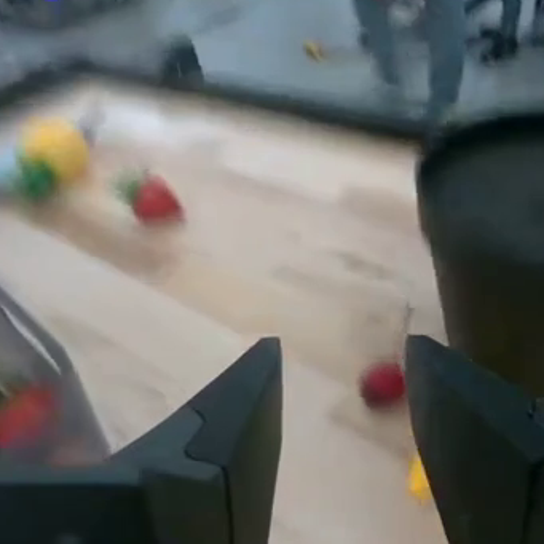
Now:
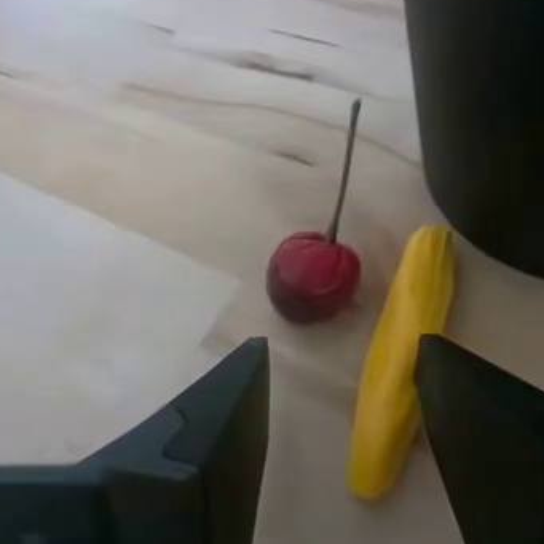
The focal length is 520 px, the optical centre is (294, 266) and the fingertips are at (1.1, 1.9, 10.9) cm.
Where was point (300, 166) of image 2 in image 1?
[378, 324]
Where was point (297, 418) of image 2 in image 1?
[370, 462]
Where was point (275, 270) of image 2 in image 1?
[363, 380]
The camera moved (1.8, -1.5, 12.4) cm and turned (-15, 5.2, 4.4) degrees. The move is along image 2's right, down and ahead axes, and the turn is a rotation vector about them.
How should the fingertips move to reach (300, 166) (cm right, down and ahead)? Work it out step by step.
Same point in image 1: (378, 324)
Lens distortion: small, but there's too little parallax to triangulate reliably
Estimated depth ≈ 15.7 cm
Right of the camera = (x - centre x) * depth / focal length = (300 - 294) * 15.7 / 520 = 0.2 cm
Down from the camera = (y - centre y) * depth / focal length = (166 - 266) * 15.7 / 520 = -3.0 cm
From the fingertips = (right, down, depth) - fingertips = (0.2, -3.0, 15.7) - (1.1, 1.9, 10.9) = (-0.9, -4.9, 4.8) cm
Between the fingers? no
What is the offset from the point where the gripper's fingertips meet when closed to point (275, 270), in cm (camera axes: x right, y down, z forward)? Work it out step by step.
Same point in image 1: (363, 380)
Lens distortion: too large to triangulate
Estimated depth ≈ 12.6 cm
Right of the camera = (x - centre x) * depth / focal length = (275 - 294) * 12.6 / 520 = -0.5 cm
Down from the camera = (y - centre y) * depth / focal length = (270 - 266) * 12.6 / 520 = 0.1 cm
From the fingertips = (right, down, depth) - fingertips = (-0.5, 0.1, 12.6) - (1.1, 1.9, 10.9) = (-1.6, -1.8, 1.7) cm
Between the fingers? no
